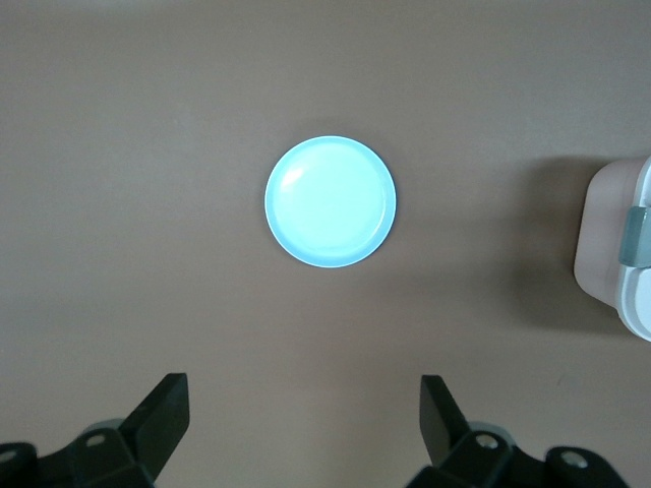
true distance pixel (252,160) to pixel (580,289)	21 in
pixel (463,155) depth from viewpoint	22 in
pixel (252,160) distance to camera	23 in
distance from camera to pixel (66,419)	25 in
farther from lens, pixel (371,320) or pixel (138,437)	Pixel (371,320)
